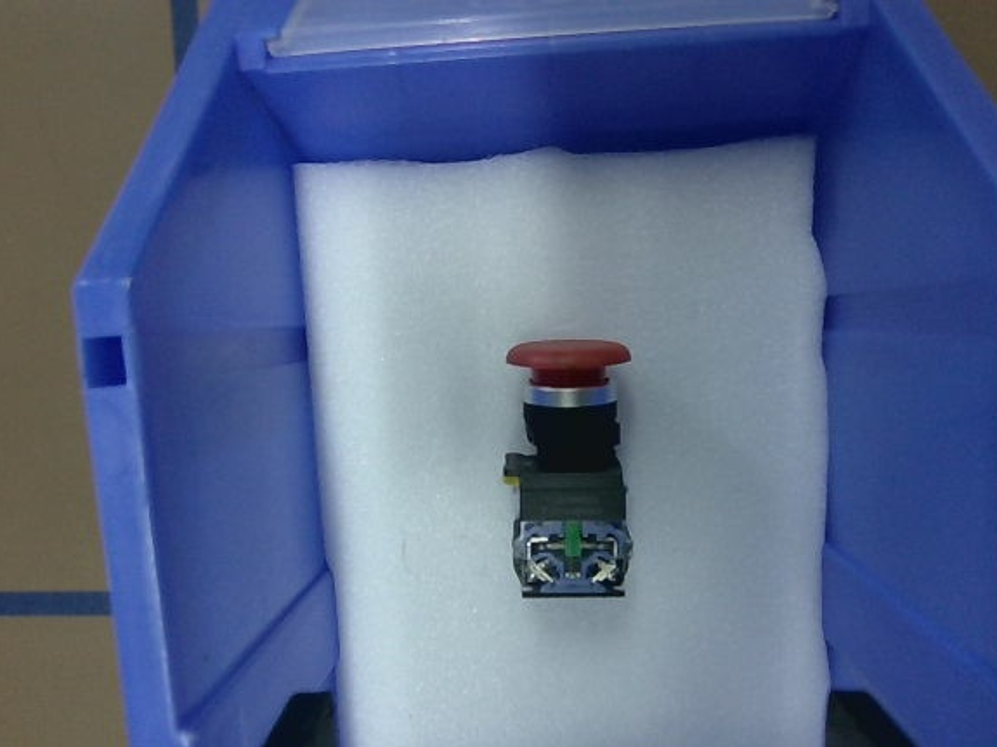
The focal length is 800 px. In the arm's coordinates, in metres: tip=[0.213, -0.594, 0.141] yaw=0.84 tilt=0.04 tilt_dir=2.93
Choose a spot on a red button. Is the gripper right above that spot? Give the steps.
Red button: pixel (567, 505)
Where the gripper would land: (573, 583)
Gap right in the picture ≈ -0.001 m
Gap up in the picture ≈ 0.025 m
Picture right, in the arm's axes = (cos(yaw), sin(yaw)) = (cos(0.84), sin(0.84)) = (0.667, 0.745)
Picture up, in the arm's axes = (-sin(yaw), cos(yaw)) = (-0.745, 0.667)
Move = gap right × picture right + gap up × picture up = -0.001 × (0.667, 0.745) + 0.025 × (-0.745, 0.667) = (-0.019, 0.016) m
Target = tip + move = (0.213, -0.594) + (-0.019, 0.016) = (0.194, -0.578) m
Distance to move = √((-0.019)² + 0.016²) = 0.025 m
Lined up (within 0.02 m)? 0.025 ≥ 0.02, so no
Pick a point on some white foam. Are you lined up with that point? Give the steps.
White foam: pixel (397, 345)
Where the gripper would land: (573, 583)
Gap right in the picture ≈ -0.056 m
Gap up in the picture ≈ 0.075 m
Picture right, in the arm's axes = (cos(yaw), sin(yaw)) = (cos(0.84), sin(0.84)) = (0.667, 0.745)
Picture up, in the arm's axes = (-sin(yaw), cos(yaw)) = (-0.745, 0.667)
Move = gap right × picture right + gap up × picture up = -0.056 × (0.667, 0.745) + 0.075 × (-0.745, 0.667) = (-0.093, 0.008) m
Target = tip + move = (0.213, -0.594) + (-0.093, 0.008) = (0.120, -0.586) m
Distance to move = √((-0.093)² + 0.008²) = 0.093 m
Lined up (within 0.02 m)? 0.093 ≥ 0.02, so no
